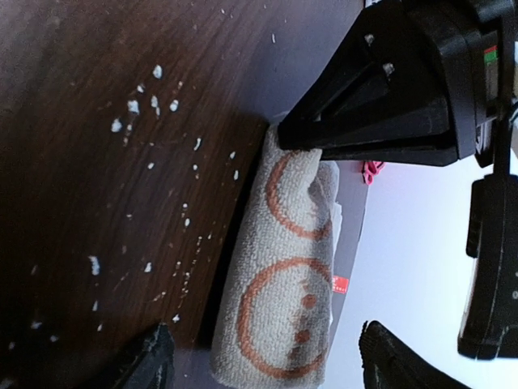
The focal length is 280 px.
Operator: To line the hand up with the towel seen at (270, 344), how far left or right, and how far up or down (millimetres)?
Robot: 1 millimeter to the right, then 2 millimeters down
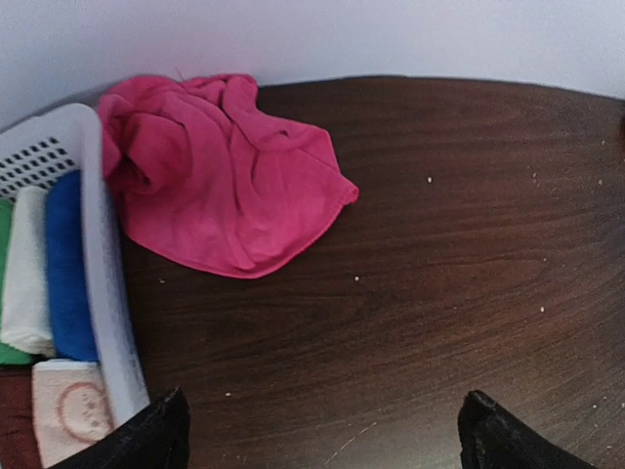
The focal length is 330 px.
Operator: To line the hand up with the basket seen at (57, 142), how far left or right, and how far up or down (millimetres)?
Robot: 208 millimeters to the left, then 80 millimeters up
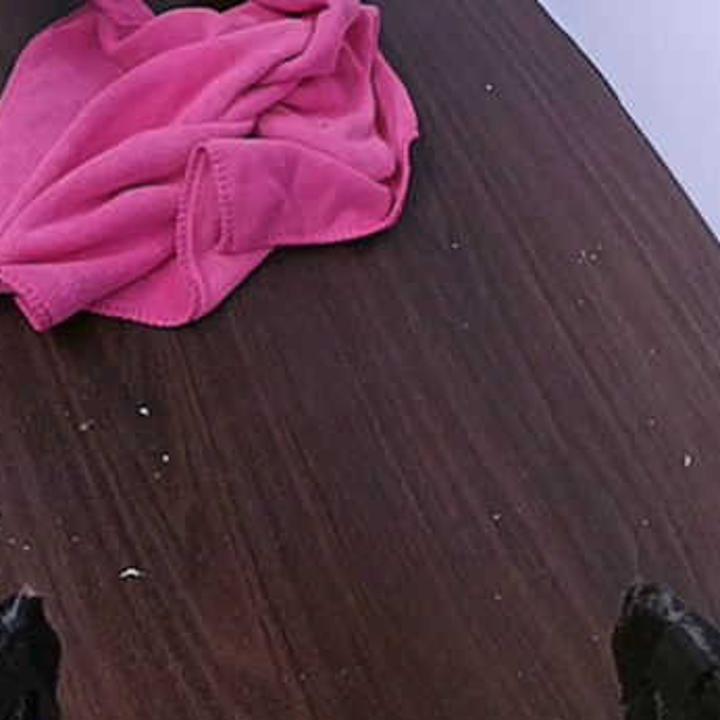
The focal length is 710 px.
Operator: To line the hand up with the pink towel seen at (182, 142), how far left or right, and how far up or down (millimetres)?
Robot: 68 millimeters to the left, then 12 millimeters up
